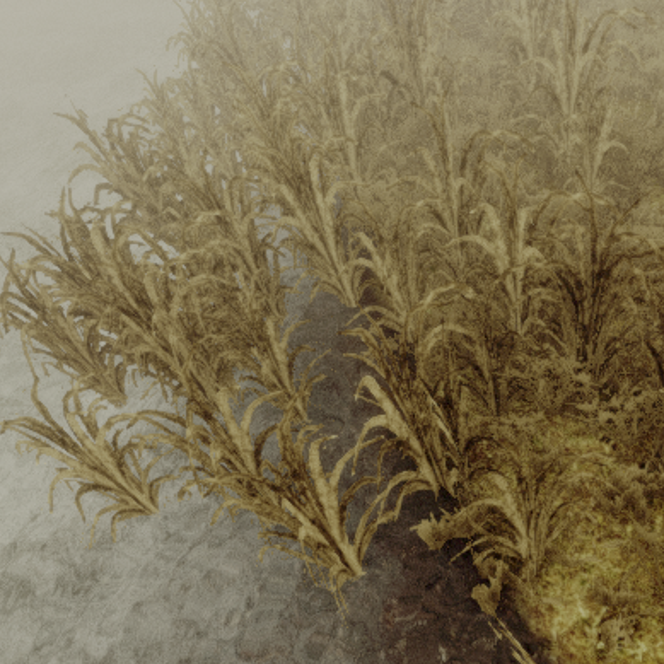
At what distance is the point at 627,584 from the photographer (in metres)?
3.00

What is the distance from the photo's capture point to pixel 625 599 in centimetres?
301

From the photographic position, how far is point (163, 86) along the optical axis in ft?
23.9

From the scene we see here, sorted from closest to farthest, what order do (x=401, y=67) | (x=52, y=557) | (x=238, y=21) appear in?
(x=52, y=557) → (x=401, y=67) → (x=238, y=21)

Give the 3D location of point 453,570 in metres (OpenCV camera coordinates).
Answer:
(0.75, 1.49, 3.47)

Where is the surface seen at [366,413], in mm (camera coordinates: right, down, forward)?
(271, 652, 4424)

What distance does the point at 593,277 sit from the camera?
319 cm

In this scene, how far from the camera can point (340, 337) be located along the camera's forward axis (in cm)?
506

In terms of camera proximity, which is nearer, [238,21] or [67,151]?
[238,21]

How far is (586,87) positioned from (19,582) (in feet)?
20.4

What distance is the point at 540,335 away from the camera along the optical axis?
440 cm

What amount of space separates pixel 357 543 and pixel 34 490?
327 cm

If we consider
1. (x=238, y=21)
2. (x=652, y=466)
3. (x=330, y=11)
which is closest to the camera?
(x=652, y=466)

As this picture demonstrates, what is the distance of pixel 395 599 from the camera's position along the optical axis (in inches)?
136

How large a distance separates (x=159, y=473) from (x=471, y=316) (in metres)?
2.89

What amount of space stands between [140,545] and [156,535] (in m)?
0.14

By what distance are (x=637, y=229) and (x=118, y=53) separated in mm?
14380

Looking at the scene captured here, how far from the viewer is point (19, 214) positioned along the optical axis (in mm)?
8998

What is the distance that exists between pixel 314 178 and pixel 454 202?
1.08 m

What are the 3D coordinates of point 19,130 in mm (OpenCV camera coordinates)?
(-7016, -4533, 11978)

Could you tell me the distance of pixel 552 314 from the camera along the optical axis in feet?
13.5

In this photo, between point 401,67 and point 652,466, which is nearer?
point 652,466
